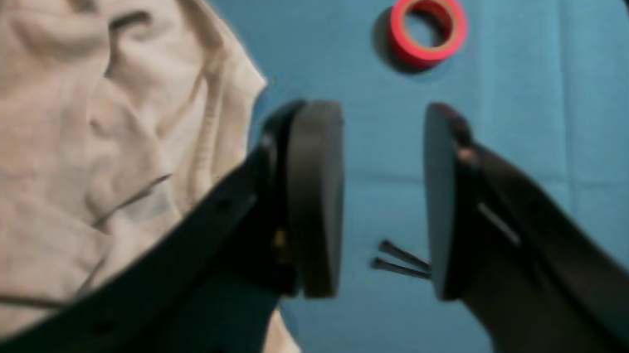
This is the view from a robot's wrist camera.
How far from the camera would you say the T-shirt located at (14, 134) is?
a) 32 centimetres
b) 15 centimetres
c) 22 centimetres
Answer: c) 22 centimetres
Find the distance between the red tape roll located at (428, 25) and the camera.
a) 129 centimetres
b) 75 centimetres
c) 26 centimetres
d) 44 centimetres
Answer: c) 26 centimetres
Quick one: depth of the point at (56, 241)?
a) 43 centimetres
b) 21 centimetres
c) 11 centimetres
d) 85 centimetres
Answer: b) 21 centimetres
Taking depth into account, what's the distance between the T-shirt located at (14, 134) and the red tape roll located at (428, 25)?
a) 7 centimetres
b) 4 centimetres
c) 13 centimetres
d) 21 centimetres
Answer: d) 21 centimetres
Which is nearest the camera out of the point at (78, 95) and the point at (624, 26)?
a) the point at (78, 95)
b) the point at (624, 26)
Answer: a) the point at (78, 95)
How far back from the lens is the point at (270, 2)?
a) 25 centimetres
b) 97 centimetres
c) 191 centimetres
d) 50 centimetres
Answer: a) 25 centimetres
